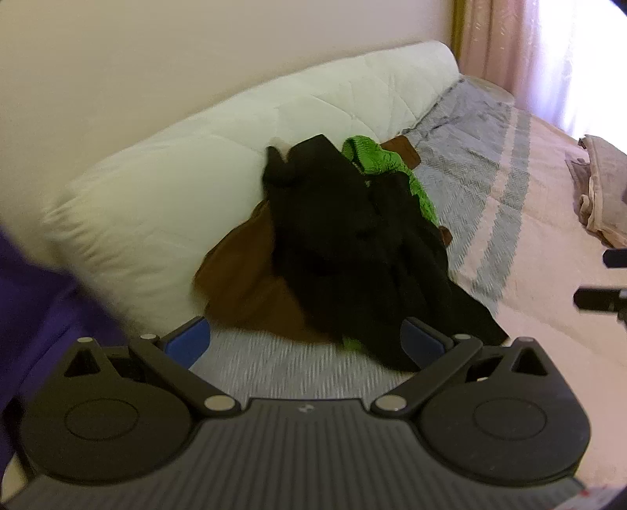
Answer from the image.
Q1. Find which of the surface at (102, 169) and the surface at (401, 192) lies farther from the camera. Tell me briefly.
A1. Looks like the surface at (401, 192).

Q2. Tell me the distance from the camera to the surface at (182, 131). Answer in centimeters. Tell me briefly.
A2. 35.1 centimetres from the camera.

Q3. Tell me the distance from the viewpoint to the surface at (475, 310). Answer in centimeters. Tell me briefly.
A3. Close to 39.6 centimetres.

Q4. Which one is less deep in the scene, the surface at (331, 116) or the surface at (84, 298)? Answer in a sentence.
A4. The closer one is the surface at (84, 298).

